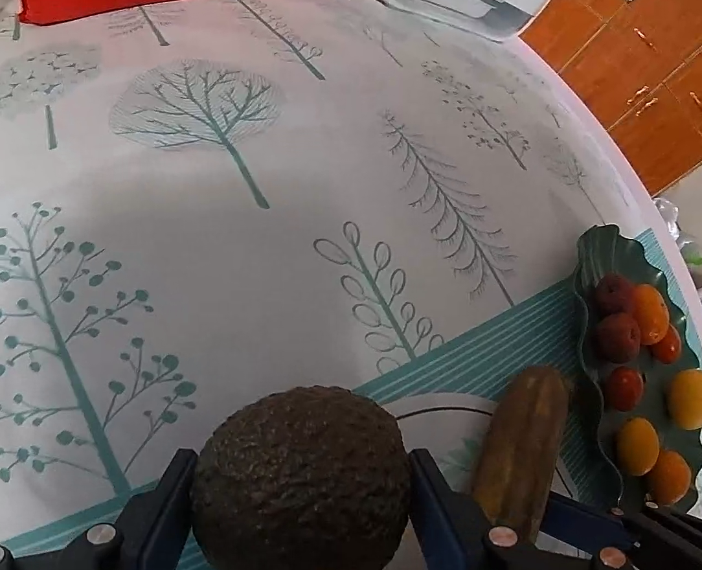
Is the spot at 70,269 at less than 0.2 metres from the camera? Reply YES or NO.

YES.

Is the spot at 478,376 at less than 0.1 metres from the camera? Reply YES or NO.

NO.

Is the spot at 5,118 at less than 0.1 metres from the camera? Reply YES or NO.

NO.

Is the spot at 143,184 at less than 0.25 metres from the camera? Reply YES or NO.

YES.

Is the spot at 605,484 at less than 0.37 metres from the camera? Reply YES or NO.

YES.

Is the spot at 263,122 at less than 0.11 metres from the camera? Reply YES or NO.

NO.

